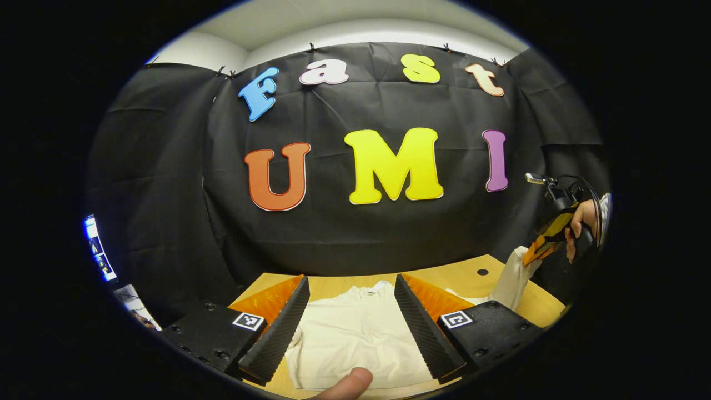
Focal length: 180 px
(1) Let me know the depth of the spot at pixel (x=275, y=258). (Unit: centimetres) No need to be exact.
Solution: 69 centimetres
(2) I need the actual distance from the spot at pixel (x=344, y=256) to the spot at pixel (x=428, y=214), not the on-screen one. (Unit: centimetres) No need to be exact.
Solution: 36 centimetres
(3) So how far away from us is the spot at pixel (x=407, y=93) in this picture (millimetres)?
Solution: 553 millimetres
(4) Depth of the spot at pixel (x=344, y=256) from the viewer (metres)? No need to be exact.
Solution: 0.65 metres
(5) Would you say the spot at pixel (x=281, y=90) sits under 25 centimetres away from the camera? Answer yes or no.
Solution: No
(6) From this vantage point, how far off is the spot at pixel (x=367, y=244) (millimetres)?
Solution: 629 millimetres
